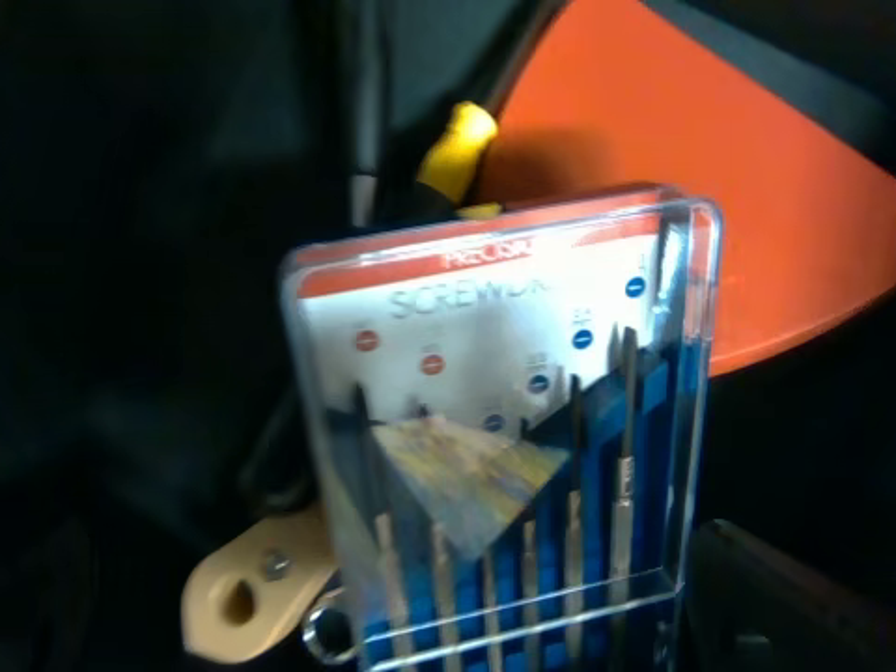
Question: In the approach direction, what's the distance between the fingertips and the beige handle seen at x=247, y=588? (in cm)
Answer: 2.6

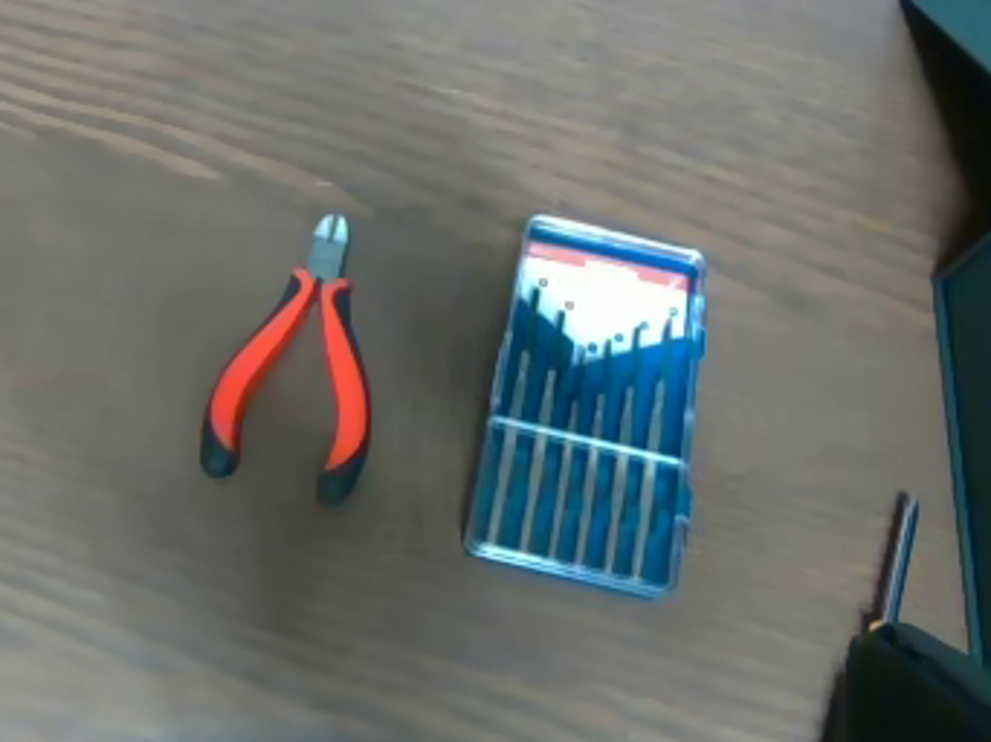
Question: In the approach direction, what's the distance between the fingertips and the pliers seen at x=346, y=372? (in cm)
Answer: 22.3

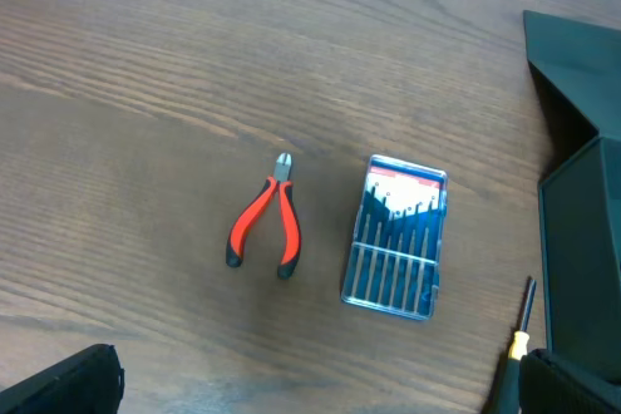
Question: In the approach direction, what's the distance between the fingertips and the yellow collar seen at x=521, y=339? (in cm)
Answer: 17.0

